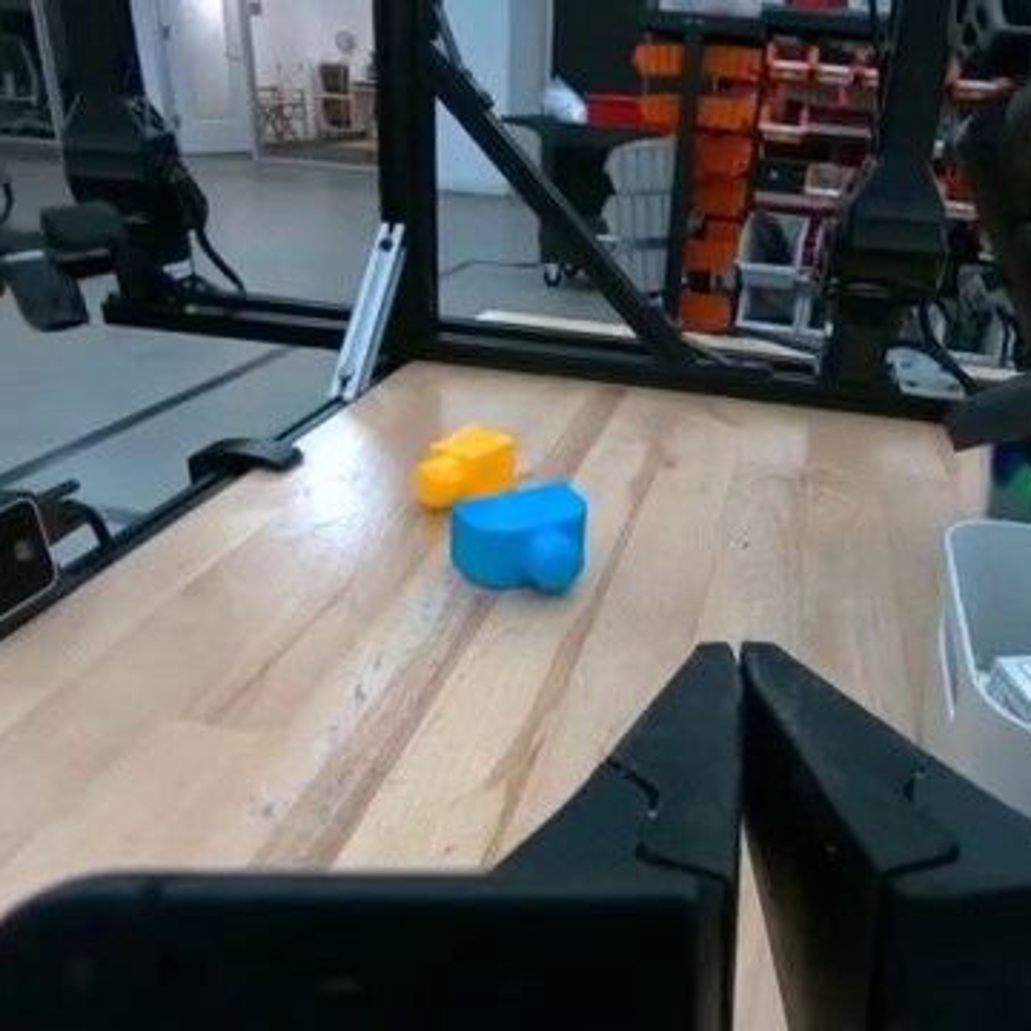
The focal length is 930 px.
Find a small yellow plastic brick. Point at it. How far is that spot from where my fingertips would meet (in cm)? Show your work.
Where the fingertips would meet: at (730, 677), depth ≈ 10.9 cm
Small yellow plastic brick: at (468, 471), depth ≈ 52.0 cm
Forward = object depth - fingertip depth = 52.0 - 10.9 = 41.1 cm
Right of the fingertips ≈ -10.7 cm
Down from the fingertips ≈ -4.5 cm
Total distance = sqrt(forward^2 + right^2 + down^2) = sqrt(41.1^2 + (-10.7)^2 + (-4.5)^2) = 42.7 cm
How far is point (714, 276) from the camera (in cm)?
285.5
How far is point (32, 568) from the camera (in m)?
0.396
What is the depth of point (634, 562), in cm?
48.3
